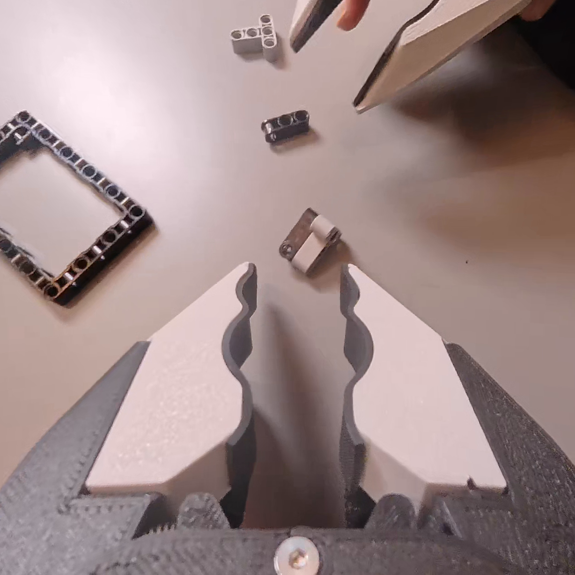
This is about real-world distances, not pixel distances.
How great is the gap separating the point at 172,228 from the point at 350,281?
0.312 ft

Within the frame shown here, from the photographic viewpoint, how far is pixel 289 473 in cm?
14.0

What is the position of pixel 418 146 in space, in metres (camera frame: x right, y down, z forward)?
(0.064, -0.068, 0.184)

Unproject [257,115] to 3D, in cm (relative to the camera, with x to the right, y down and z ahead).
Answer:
(-1.4, -8.6, 19.5)

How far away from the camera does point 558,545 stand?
5.3 centimetres

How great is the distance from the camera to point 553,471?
0.063 m

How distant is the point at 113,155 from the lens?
0.191 metres

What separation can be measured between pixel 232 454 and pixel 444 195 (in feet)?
0.504

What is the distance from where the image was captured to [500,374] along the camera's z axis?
0.148 m

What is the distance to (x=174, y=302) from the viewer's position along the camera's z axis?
0.165 metres

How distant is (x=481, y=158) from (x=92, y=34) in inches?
8.52

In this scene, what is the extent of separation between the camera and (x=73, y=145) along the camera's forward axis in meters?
0.193

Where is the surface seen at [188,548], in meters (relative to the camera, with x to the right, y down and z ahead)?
(-0.013, 0.035, 0.050)

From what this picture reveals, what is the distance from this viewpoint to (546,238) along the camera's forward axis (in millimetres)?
165

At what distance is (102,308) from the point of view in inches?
6.51
